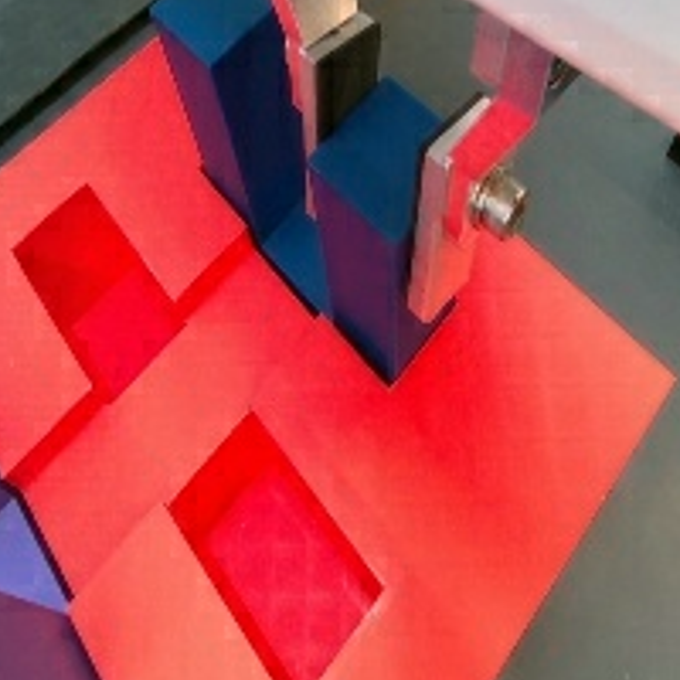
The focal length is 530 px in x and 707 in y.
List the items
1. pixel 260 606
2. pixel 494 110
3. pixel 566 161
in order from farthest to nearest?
pixel 566 161, pixel 260 606, pixel 494 110

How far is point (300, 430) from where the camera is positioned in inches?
6.56

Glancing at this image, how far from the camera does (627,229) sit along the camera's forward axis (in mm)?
245

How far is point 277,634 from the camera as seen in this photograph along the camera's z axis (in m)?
0.186

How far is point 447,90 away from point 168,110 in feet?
0.486

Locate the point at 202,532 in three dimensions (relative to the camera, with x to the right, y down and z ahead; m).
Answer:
(-0.051, 0.053, 0.196)

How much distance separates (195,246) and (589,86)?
0.218 m

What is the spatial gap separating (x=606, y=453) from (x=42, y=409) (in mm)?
179

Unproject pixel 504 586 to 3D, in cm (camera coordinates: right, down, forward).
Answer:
(4.5, 5.1, 14.4)

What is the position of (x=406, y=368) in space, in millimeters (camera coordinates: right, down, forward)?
(21, 7, 170)

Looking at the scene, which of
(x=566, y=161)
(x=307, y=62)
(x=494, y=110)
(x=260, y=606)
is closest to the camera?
(x=494, y=110)

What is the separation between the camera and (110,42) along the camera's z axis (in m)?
0.330

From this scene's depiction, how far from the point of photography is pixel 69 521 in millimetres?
172

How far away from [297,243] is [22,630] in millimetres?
127

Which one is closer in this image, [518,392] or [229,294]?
[518,392]

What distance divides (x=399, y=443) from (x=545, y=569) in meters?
0.048

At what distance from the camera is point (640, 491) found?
20.1 cm

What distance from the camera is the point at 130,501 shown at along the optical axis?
173 millimetres

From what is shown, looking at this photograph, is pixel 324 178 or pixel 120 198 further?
pixel 120 198

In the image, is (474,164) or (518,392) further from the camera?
(518,392)

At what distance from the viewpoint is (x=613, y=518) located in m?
0.199

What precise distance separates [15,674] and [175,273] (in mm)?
107

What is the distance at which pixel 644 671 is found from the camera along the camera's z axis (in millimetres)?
179
